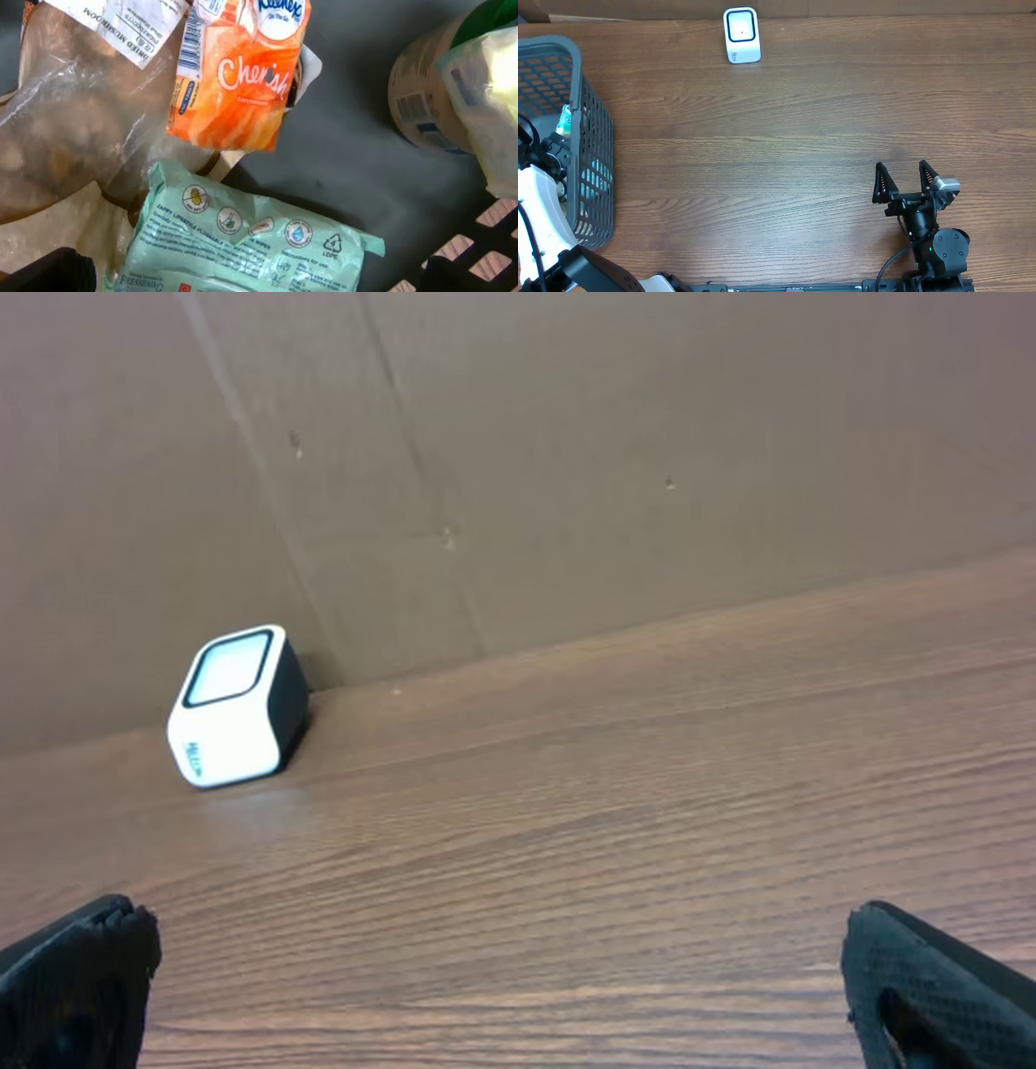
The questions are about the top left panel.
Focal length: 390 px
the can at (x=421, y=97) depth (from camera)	17.4 centimeters.
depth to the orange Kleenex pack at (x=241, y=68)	15.9 centimeters.
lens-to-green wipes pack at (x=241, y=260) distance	18.0 centimeters.
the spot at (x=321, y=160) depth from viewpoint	21.5 centimeters.
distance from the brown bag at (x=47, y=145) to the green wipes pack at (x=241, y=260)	10.3 centimeters.
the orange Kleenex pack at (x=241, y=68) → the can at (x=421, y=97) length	8.1 centimeters.
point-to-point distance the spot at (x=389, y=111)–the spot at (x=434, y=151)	3.4 centimeters.
